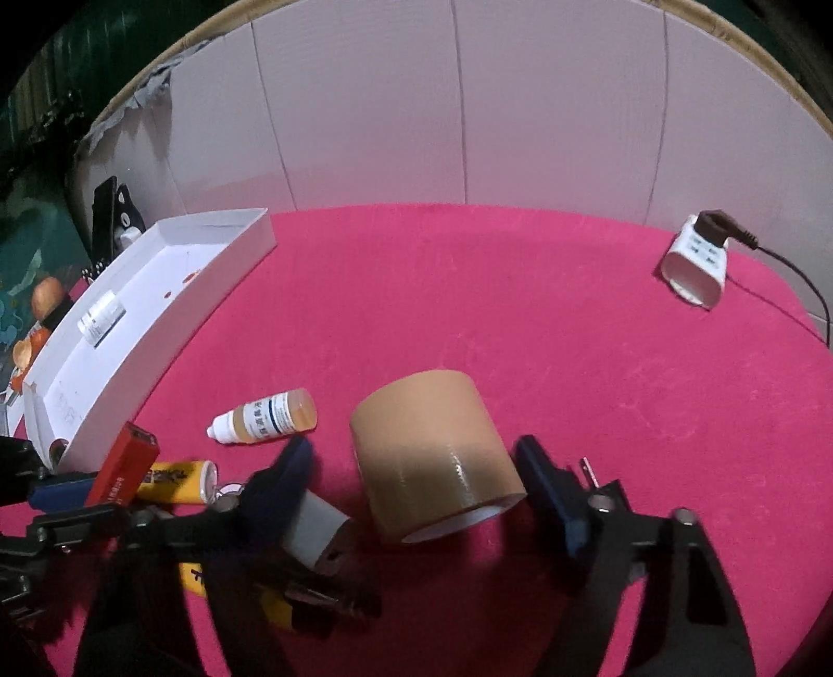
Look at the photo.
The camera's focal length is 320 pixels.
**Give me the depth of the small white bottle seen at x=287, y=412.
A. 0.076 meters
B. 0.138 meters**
B.

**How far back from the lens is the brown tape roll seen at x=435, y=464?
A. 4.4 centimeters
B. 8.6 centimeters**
B.

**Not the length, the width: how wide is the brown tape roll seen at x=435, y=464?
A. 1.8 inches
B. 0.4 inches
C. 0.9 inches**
A.

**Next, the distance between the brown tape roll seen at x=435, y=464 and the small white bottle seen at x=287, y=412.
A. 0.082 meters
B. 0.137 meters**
A.

